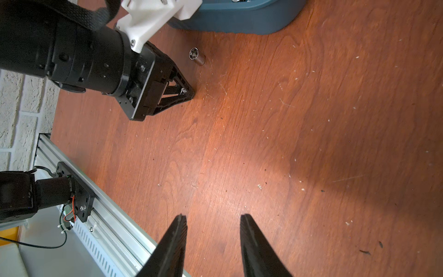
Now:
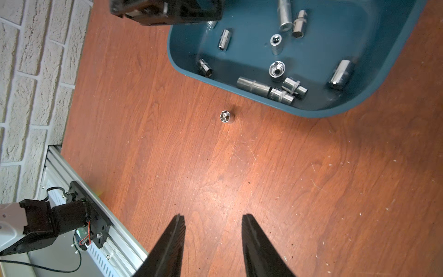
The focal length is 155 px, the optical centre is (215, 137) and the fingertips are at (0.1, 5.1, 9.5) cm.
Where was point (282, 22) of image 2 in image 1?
out of view
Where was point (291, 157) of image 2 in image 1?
[260, 81]
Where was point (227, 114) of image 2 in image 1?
[195, 51]
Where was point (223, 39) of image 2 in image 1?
out of view
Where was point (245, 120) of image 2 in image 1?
[215, 58]
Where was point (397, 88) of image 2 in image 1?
out of view
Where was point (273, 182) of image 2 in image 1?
[244, 111]
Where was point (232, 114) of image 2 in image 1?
[202, 54]
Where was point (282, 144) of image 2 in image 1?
[250, 71]
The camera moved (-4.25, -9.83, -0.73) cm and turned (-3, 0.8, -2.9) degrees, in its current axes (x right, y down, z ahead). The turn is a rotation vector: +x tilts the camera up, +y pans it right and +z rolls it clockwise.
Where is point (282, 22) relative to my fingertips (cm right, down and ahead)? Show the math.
In image 1: out of view, so can't triangulate
Estimated depth ≈ 20.0 cm
Right of the camera ≈ 8.7 cm
Down from the camera ≈ -13.8 cm
Offset = (right, down, depth) − fingertips = (8.7, -13.8, 20.0) − (0.1, 5.1, 9.5) = (8.6, -18.9, 10.5) cm
Between the fingers? no
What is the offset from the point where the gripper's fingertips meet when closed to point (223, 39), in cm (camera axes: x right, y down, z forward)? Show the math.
In image 1: out of view, so can't triangulate
Estimated depth ≈ 24.1 cm
Right of the camera ≈ 1.3 cm
Down from the camera ≈ -14.1 cm
Offset = (right, down, depth) − fingertips = (1.3, -14.1, 24.1) − (0.1, 5.1, 9.5) = (1.2, -19.2, 14.6) cm
Between the fingers? no
